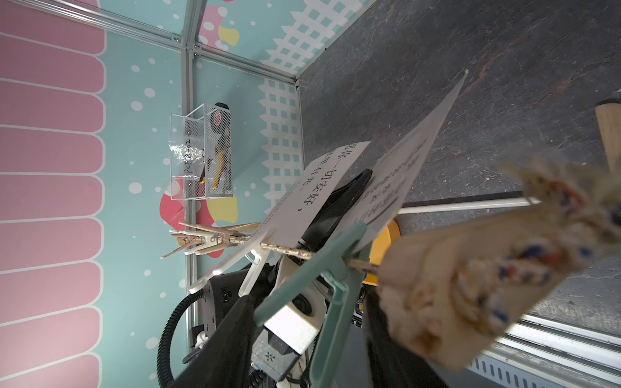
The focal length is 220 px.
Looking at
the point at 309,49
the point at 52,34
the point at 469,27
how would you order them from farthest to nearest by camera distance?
the point at 309,49, the point at 52,34, the point at 469,27

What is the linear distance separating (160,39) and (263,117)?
39.3 centimetres

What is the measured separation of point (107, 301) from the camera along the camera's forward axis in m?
0.563

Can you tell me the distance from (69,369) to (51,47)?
29.57 inches

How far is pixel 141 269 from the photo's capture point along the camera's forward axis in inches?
24.04

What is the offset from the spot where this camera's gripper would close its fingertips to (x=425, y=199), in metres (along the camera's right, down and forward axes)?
(0.272, -0.028, 0.399)

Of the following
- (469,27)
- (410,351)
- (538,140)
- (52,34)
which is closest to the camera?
(410,351)

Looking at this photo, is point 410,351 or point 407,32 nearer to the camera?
point 410,351

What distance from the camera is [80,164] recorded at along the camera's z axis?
0.568 meters

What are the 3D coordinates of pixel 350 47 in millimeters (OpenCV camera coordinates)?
(140, -411, 680)

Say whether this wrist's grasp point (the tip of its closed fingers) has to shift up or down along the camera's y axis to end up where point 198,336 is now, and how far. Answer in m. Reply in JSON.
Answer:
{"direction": "down", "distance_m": 0.155}

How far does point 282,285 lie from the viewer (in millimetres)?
94

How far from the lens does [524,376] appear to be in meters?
0.363

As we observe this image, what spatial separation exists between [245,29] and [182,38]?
0.206m

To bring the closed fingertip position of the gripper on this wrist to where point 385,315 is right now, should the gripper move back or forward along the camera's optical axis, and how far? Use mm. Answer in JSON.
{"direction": "back", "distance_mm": 17}

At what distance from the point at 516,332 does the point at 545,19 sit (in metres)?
0.480

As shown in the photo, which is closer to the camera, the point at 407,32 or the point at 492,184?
the point at 492,184

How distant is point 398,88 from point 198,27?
2.098 feet

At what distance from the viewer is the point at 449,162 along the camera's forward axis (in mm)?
454

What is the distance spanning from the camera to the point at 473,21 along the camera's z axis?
420 millimetres

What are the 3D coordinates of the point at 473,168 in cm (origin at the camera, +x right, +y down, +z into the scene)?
(32.5, -3.5, 42.1)

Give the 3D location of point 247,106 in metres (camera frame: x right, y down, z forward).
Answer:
(-0.230, -0.304, 0.863)

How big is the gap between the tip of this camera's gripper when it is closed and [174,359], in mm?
773

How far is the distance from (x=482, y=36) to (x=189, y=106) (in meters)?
0.781

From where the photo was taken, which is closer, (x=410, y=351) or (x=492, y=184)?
(x=410, y=351)

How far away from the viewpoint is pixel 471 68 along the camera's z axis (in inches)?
16.63

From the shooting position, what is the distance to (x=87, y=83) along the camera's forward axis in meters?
0.597
